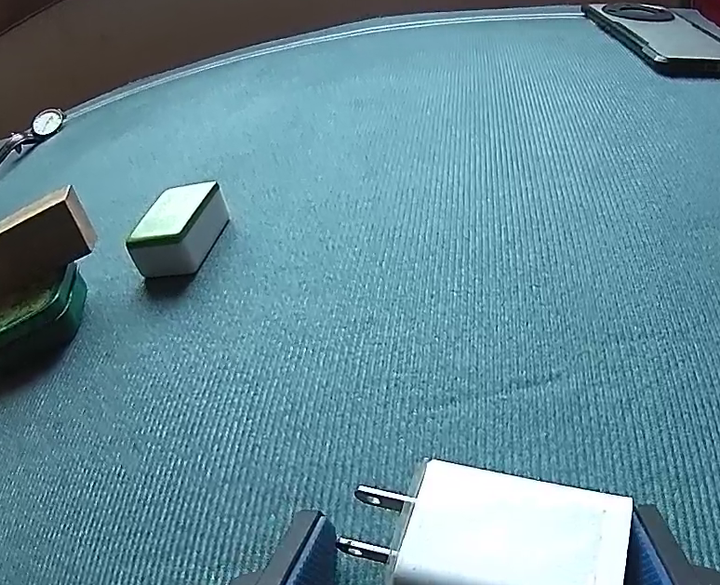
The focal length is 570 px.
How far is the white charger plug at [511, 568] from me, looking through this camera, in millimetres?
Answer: It's roughly 93 millimetres from the lens.
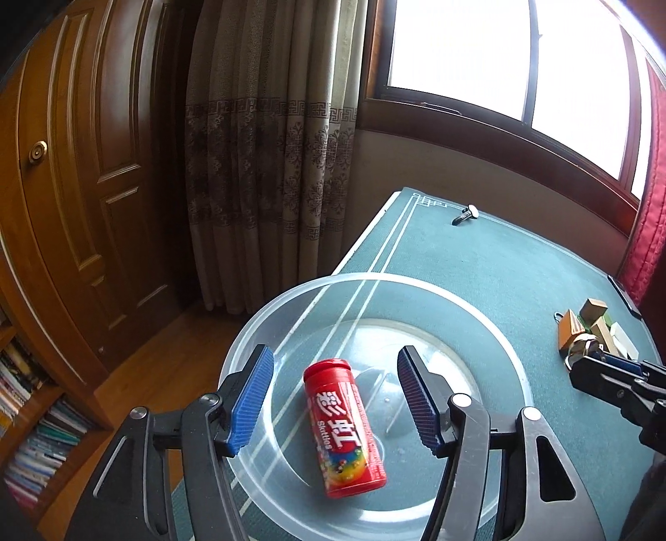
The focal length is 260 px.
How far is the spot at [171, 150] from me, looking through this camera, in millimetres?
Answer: It's roughly 755 millimetres from the lens.
